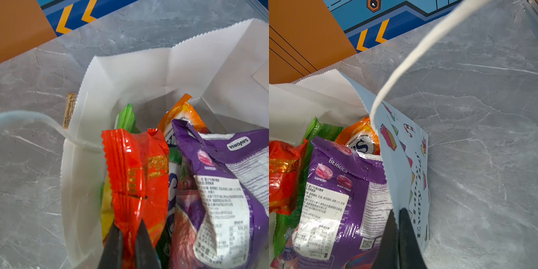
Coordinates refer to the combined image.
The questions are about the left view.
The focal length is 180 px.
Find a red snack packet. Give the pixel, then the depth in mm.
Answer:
[136, 169], 90 mm

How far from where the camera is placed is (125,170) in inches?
3.55

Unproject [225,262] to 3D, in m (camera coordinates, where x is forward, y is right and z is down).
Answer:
(0.131, 0.064, 0.084)

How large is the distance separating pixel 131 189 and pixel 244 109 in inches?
6.24

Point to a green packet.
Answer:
(127,114)

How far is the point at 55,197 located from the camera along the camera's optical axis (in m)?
0.379

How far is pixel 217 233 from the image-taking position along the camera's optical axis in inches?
5.13

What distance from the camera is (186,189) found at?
0.486 ft

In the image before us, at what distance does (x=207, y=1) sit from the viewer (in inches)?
19.78

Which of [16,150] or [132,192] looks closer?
[132,192]

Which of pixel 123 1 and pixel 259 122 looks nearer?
pixel 259 122

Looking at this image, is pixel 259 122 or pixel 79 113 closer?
pixel 79 113

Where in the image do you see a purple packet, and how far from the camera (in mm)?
[224, 191], 140 mm

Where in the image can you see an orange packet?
(180,112)

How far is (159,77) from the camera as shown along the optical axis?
17.3 centimetres

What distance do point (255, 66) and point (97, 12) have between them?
0.521m

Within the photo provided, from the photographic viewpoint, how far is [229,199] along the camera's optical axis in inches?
5.50

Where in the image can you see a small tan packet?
(70, 112)

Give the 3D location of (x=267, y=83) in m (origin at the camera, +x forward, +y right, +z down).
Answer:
(0.150, 0.110, -0.040)

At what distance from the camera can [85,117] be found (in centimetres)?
14.2

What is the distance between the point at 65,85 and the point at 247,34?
0.426 meters

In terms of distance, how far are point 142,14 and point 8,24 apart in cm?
36.4
